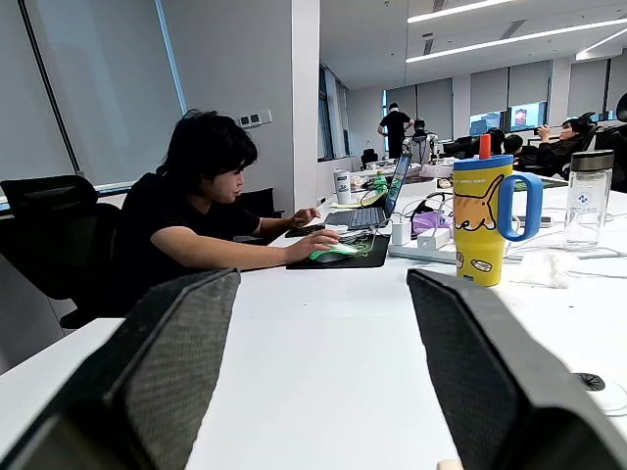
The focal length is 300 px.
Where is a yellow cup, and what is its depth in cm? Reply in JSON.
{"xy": [484, 183], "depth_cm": 44.8}
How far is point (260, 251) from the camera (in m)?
0.762
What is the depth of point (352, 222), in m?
1.064
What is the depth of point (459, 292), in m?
0.070
